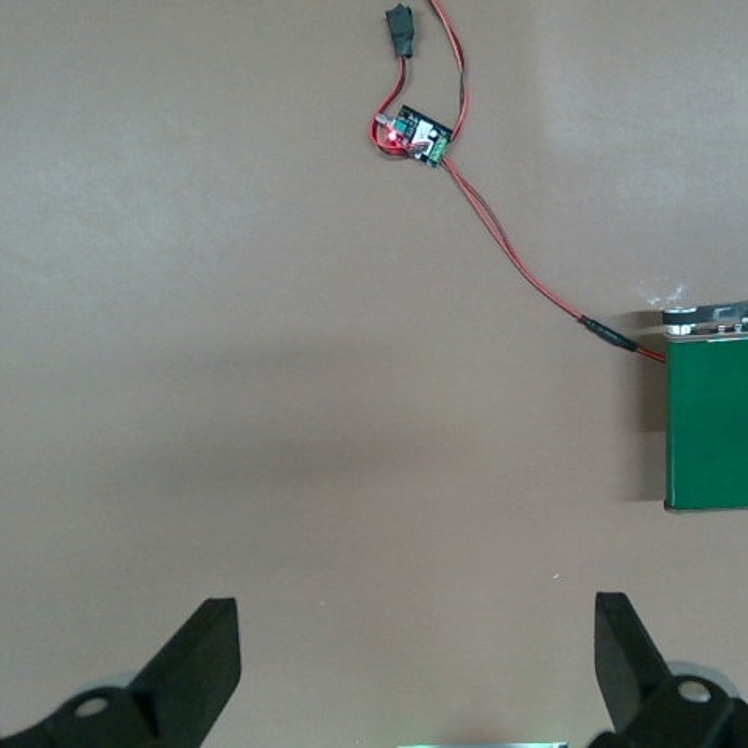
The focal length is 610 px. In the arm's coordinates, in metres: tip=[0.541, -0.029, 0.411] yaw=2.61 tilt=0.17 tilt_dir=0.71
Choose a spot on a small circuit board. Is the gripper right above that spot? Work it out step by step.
Small circuit board: pixel (419, 133)
Going straight down, the gripper lands at: (471, 338)
Gap right in the picture ≈ -0.041 m
Gap up in the picture ≈ 0.181 m
Picture right, in the arm's axes = (cos(yaw), sin(yaw)) = (cos(2.61), sin(2.61)) = (-0.862, 0.507)
Picture up, in the arm's axes = (-sin(yaw), cos(yaw)) = (-0.507, -0.862)
Move = gap right * picture right + gap up * picture up = -0.041 * (-0.862, 0.507) + 0.181 * (-0.507, -0.862) = (-0.056, -0.177) m
Target = tip + move = (0.541, -0.029) + (-0.056, -0.177) = (0.485, -0.206) m
Distance to move = sqrt((-0.056)^2 + (-0.177)^2) = 0.186 m
Lined up (within 0.02 m)? 0.186 >= 0.02, so no
